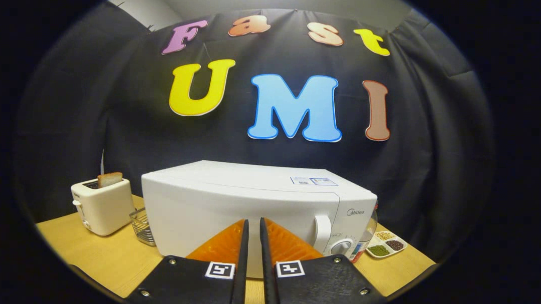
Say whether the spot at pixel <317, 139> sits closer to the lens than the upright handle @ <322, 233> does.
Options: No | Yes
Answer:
No
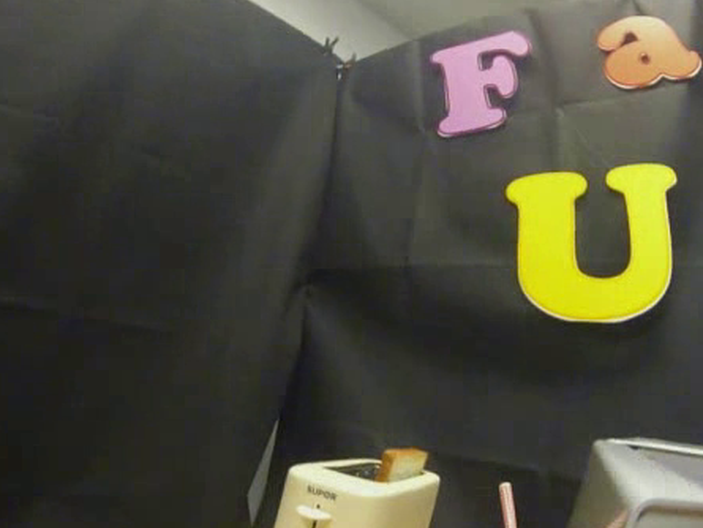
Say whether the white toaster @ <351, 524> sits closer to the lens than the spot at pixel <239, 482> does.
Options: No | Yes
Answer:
Yes
